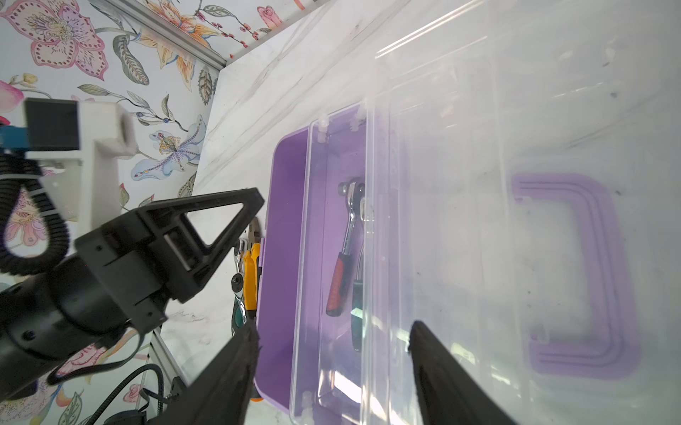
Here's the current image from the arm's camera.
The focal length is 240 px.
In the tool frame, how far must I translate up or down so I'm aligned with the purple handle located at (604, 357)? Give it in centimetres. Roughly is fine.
6 centimetres down

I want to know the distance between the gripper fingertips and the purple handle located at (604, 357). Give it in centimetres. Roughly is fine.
Roughly 19 centimetres

